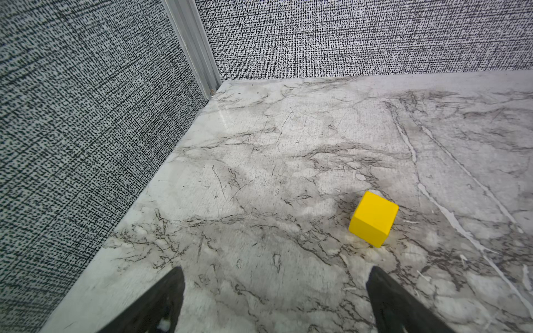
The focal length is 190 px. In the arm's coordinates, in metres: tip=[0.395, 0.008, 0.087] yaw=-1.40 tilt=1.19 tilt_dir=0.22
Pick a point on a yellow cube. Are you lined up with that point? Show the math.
Yellow cube: at (372, 219)
Going straight down, the gripper lands at: (284, 301)
Error right in the image ≈ 0.079 m
Error up in the image ≈ 0.049 m
Image right, in the arm's axes = (cos(yaw), sin(yaw)) = (cos(-1.40), sin(-1.40)) = (0.170, -0.985)
Image up, in the arm's axes = (-sin(yaw), cos(yaw)) = (0.985, 0.170)
Move = error right · image right + error up · image up = 0.079 · (0.170, -0.985) + 0.049 · (0.985, 0.170) = (0.062, -0.069) m
Target = tip + move = (0.395, 0.008) + (0.062, -0.069) = (0.457, -0.061) m
Length of the move = √(0.062² + (-0.069)²) = 0.093 m
Lined up (within 0.02 m)? 0.093 ≥ 0.02, so no
